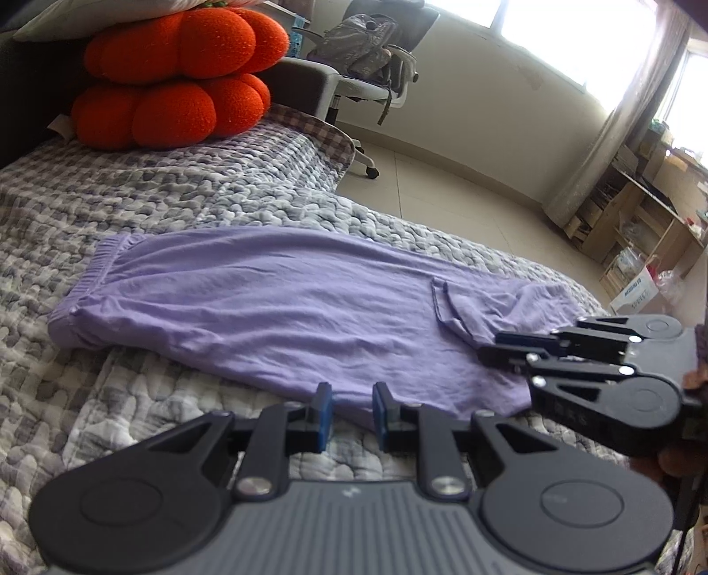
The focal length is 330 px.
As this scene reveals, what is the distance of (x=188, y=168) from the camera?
33.7 cm

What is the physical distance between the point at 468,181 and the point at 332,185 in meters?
1.801

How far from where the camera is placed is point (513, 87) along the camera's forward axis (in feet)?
5.255

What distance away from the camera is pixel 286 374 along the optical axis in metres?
0.178

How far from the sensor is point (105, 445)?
0.405 feet

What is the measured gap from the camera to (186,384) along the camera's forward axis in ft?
0.536

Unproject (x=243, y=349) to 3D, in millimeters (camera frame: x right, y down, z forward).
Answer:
(-60, 21, 177)

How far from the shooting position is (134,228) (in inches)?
10.31

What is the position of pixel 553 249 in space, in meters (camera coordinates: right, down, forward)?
(1.262, -0.390, 1.753)

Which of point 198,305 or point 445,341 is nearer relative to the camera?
point 198,305

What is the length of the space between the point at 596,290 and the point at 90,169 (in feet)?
7.285

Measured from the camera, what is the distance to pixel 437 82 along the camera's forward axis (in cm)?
166.9

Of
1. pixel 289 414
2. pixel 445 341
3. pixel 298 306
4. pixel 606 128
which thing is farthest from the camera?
pixel 606 128

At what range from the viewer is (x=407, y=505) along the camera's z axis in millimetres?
55

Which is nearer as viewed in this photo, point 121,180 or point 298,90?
point 121,180

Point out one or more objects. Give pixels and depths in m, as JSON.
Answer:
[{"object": "quilted bed", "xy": [146, 194], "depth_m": 0.300}, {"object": "purple garment", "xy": [275, 304], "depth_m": 0.212}]

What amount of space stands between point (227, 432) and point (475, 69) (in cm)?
231.7

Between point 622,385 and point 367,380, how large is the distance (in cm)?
15.0
